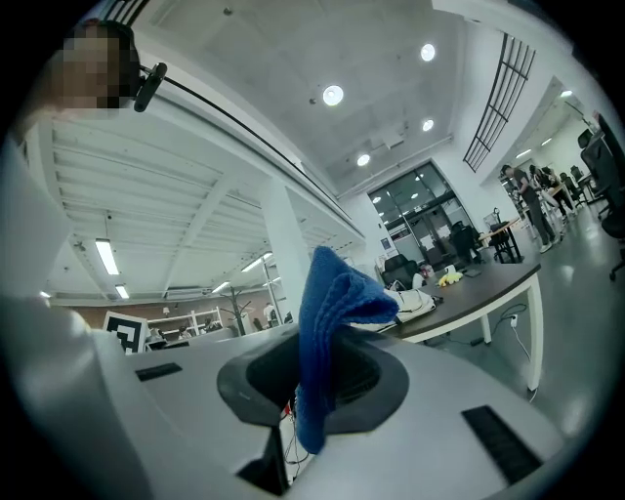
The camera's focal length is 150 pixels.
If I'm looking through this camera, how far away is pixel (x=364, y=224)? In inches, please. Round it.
Around 252 in.
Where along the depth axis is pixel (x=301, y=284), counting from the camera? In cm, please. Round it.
119 cm, roughly.
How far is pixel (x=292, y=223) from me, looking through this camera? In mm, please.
1449 mm.
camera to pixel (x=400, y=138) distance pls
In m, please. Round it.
It's 4.08 m away.
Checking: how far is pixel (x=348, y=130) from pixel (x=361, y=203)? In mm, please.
Somewhere around 3185 mm.
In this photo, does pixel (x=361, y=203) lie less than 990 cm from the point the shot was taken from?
Yes
